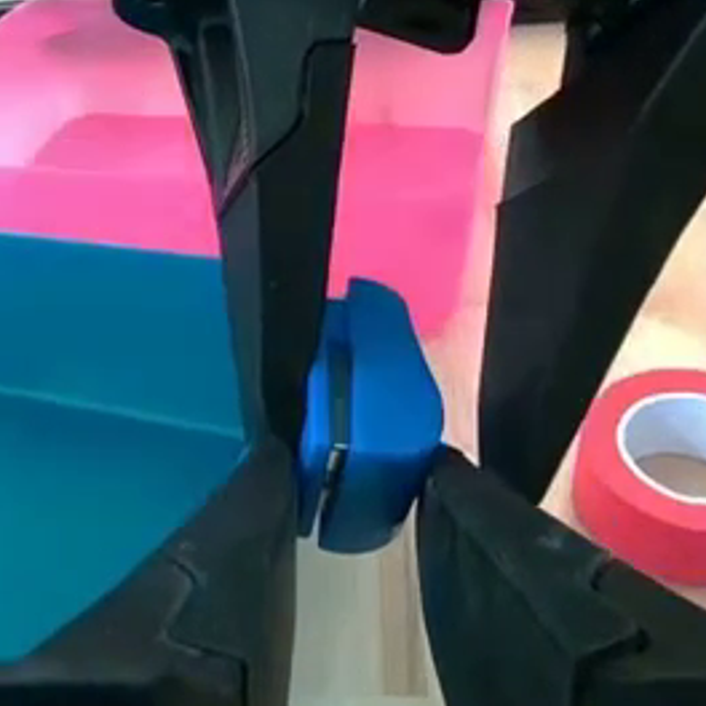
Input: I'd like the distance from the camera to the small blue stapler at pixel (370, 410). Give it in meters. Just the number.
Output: 0.103
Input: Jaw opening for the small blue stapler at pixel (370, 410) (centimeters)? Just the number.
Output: 1.6
